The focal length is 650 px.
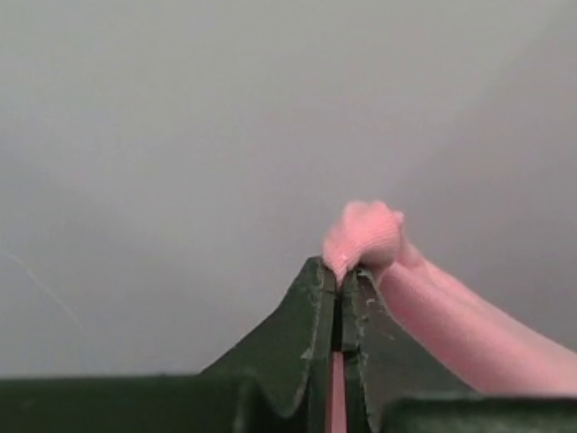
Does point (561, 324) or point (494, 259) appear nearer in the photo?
point (494, 259)

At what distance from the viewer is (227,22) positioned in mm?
588

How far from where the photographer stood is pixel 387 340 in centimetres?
9.4

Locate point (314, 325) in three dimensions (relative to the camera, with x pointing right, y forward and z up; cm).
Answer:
(0.4, 10.1, -1.7)

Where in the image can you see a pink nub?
(363, 236)

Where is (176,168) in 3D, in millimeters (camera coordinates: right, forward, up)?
(-106, 630, 46)

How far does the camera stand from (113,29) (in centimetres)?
57.1

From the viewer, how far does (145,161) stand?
621mm

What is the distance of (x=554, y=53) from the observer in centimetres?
67.6

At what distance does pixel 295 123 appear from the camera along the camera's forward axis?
64.0cm

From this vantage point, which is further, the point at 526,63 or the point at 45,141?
the point at 526,63

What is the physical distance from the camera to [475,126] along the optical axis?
0.689 metres

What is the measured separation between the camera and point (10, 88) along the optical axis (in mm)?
572

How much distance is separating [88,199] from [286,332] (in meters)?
0.558

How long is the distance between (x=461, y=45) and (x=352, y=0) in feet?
0.422

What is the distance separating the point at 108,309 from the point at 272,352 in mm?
614

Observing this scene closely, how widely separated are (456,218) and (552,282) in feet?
0.616

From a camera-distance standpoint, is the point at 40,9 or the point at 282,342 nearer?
the point at 282,342
